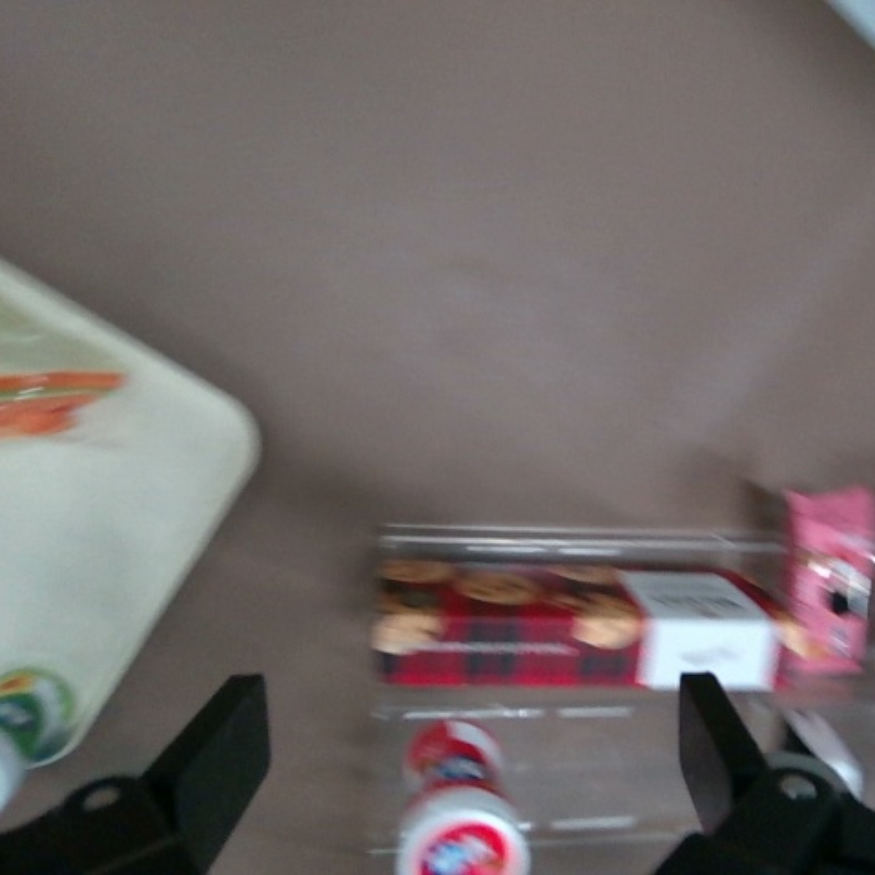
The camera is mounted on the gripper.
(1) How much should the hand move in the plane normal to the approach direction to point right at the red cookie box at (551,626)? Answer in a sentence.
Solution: The gripper should go 2.3 centimeters to the right and 7.4 centimeters down.
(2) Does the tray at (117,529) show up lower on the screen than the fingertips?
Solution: No.
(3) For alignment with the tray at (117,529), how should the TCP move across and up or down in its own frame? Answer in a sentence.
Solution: The gripper should go 24.4 centimeters to the left and 3.9 centimeters down.
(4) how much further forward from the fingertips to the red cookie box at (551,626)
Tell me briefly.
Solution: Approx. 21.0 centimeters.
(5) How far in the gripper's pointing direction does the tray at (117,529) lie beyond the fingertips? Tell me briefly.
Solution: It's 27.4 centimeters.
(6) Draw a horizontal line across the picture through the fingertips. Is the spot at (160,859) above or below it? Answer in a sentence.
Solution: In the picture, the spot at (160,859) is below the fingertips.
